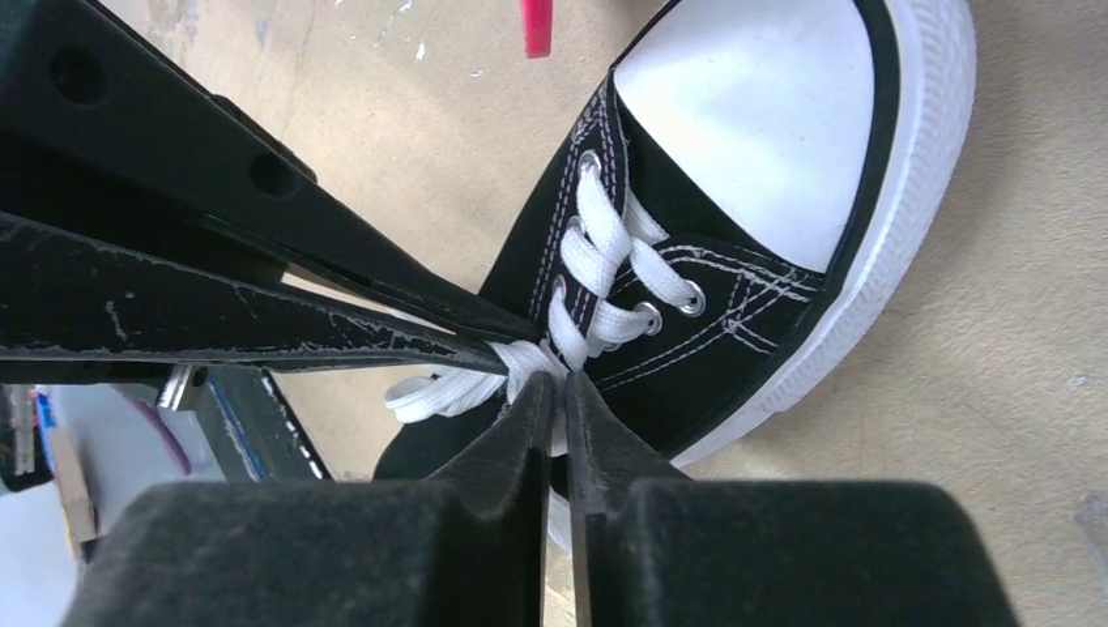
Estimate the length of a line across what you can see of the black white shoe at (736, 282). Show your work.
Real size ~ 8.9 cm
Opposite edges: (552, 159), (843, 354)
Size in the image = sqrt((843 - 552)**2 + (354 - 159)**2) = 350 px
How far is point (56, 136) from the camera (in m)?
0.08
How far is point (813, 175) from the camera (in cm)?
11.3
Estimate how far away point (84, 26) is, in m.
0.08
